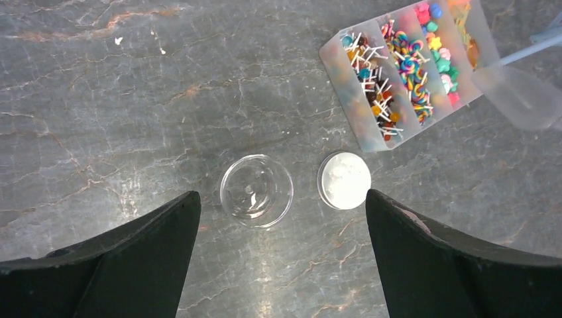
From the camera, how far is point (34,114)?
approximately 11.6 inches
quick q: point (205,232) under 7 inches from the cam? (yes/no)
no
Tell me how far into the scene point (101,260) sits, measured from the camera.
approximately 2.7 inches
Could you estimate how far point (497,65) is from the camera?
approximately 18.8 inches
I need the actual distance from point (497,65) to point (281,25), not the on-screen one.
approximately 14.7 inches
In this picture, how far from the camera is point (293,113)?
approximately 15.7 inches
Camera distance of point (399,79)?
approximately 15.8 inches
Tell me how far into the scene point (281,25) sits, measured from the camera.
approximately 15.7 inches
